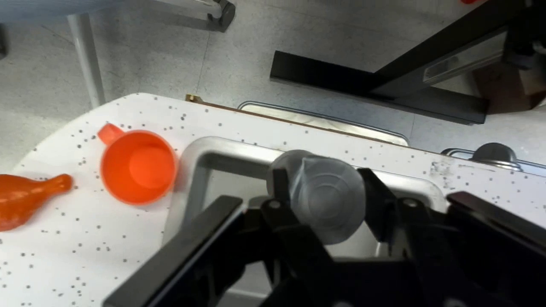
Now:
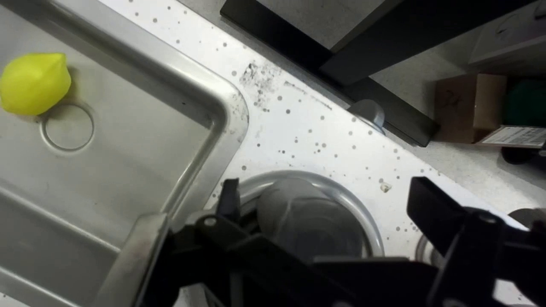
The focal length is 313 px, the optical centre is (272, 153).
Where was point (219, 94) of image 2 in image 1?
[422, 190]
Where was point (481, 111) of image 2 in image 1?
[528, 77]
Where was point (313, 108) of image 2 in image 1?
[482, 175]
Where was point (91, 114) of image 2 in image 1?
hidden
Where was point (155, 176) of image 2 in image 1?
[361, 251]
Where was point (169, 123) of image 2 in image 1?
hidden
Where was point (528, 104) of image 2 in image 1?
out of view
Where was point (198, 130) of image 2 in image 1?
hidden
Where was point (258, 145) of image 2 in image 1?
hidden
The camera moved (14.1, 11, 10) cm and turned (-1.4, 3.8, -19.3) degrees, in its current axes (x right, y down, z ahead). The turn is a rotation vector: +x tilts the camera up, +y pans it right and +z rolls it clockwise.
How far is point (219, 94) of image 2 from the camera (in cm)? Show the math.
Match in image 1: (422, 190)
Lens distortion: small
With the camera's turn undone = (422, 190) rotated by (1.4, -3.8, 19.3) degrees = (378, 224)
Disparity in x = 378 - 219 = 159 px
Pixels from centre = 378 - 272 = 106 px
Depth = (focal length * move right - pixels from centre * move ahead) / disparity = (313 * 14.1 - 106 * 10) / 159 = (4413.3 - 1060) / 159 = 3353.3 / 159 = 21.1 cm
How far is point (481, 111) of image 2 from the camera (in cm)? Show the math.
Match in image 1: (528, 77)
Lens distortion: small
With the camera's turn undone = (528, 77) rotated by (1.4, -3.8, 19.3) degrees = (507, 155)
Disparity in y = 155 - 111 = 44 px
Pixels from centre = 155 - 153 = 2 px
Depth = (focal length * move down - pixels from centre * move ahead) / disparity = (313 * 11 - 2 * 10) / 44 = (3443 - 20) / 44 = 3423 / 44 = 77.8 cm
